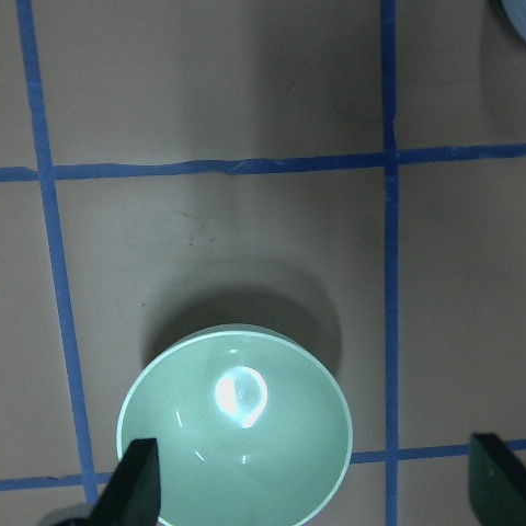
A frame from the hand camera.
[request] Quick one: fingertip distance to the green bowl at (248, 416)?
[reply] 23.7 cm
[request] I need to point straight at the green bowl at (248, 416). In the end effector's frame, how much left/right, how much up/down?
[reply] 3.2 cm left, 8.4 cm down
